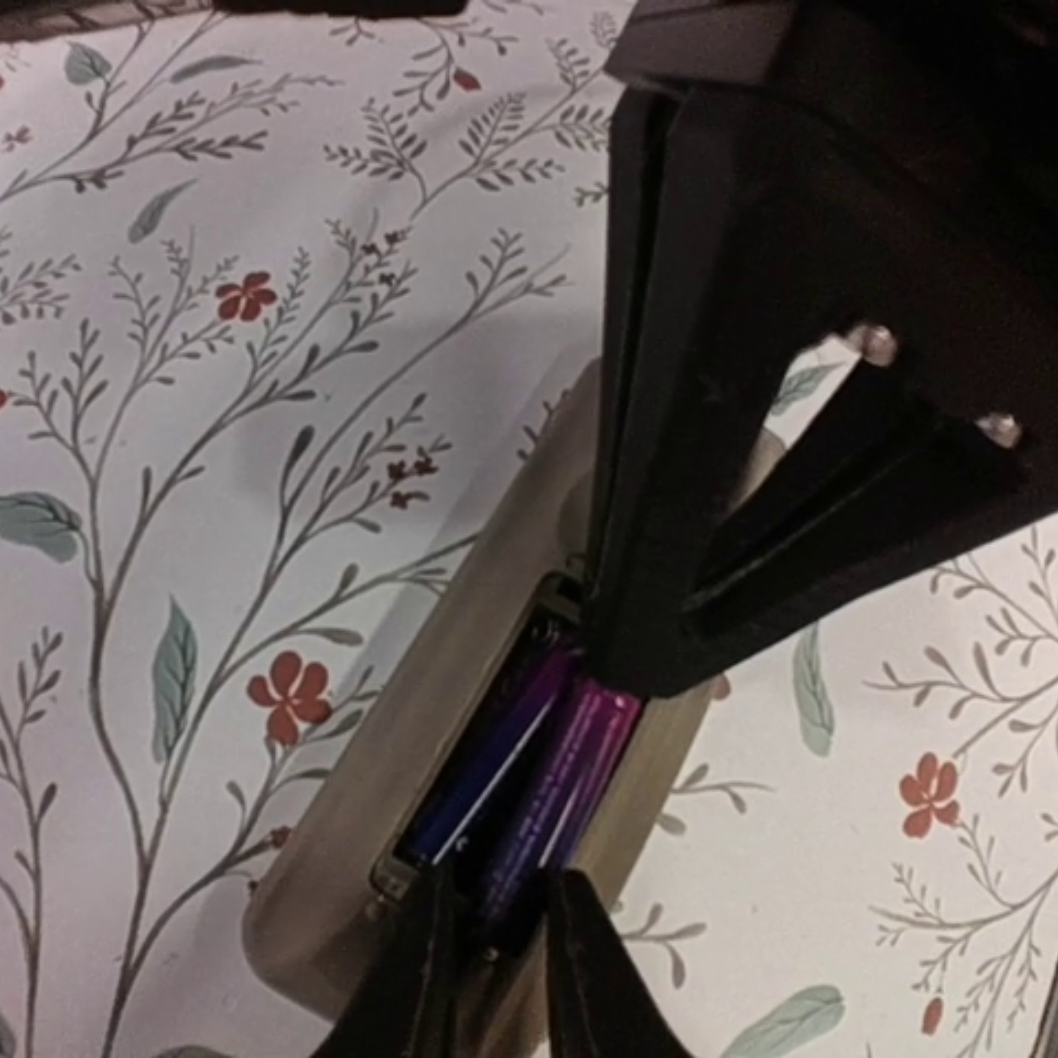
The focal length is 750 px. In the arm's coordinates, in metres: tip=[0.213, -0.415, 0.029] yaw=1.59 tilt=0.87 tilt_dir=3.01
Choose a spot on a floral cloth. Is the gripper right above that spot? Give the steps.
Floral cloth: at (201, 314)
Where the gripper would land: (476, 885)
Gap right in the picture: about -0.062 m
Gap up in the picture: about 0.112 m
Picture right, in the arm's axes = (cos(yaw), sin(yaw)) = (cos(1.59), sin(1.59)) = (-0.019, 1.000)
Picture up, in the arm's axes = (-sin(yaw), cos(yaw)) = (-1.000, -0.019)
Move = gap right * picture right + gap up * picture up = -0.062 * (-0.019, 1.000) + 0.112 * (-1.000, -0.019) = (-0.111, -0.064) m
New position = tip + move = (0.213, -0.415) + (-0.111, -0.064) = (0.102, -0.479) m
Distance to move = sqrt((-0.111)^2 + (-0.064)^2) = 0.128 m
Lined up (within 0.02 m)? 0.128 >= 0.02, so no
